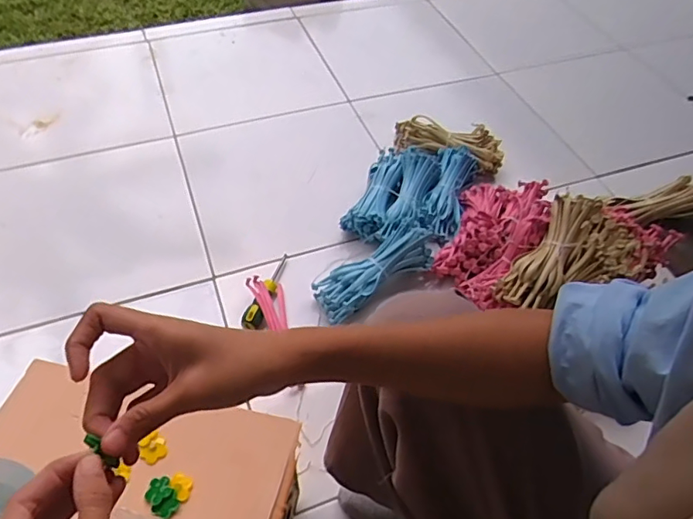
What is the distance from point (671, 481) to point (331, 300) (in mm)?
609

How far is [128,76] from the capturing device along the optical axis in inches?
49.32

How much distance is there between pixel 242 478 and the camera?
0.457 m

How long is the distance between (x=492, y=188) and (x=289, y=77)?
634 mm

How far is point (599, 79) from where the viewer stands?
1.284 m

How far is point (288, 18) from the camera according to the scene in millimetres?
1360

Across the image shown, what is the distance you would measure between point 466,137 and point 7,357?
85.1cm

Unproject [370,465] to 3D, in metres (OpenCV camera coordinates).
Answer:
(0.025, 0.221, 0.565)

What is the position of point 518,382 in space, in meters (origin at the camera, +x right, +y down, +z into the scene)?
(0.115, 0.082, 0.351)

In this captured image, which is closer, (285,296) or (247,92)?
(285,296)

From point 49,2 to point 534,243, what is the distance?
1.808 m

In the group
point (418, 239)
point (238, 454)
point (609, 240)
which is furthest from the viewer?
point (418, 239)

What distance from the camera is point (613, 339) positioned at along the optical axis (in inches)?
12.33

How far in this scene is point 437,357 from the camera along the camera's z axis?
1.105 ft

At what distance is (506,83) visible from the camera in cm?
121.5

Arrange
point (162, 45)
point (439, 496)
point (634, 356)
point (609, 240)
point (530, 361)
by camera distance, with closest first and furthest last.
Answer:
point (634, 356), point (530, 361), point (439, 496), point (609, 240), point (162, 45)

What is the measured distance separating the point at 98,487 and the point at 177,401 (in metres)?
0.054

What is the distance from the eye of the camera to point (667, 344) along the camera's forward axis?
10.90 inches

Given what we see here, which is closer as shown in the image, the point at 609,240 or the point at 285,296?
the point at 609,240

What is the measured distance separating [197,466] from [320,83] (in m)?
1.038

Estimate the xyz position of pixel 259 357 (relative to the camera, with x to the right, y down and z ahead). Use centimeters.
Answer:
(-5.0, 5.7, 30.5)

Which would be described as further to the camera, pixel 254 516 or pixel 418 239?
pixel 418 239

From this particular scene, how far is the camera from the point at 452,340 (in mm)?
344
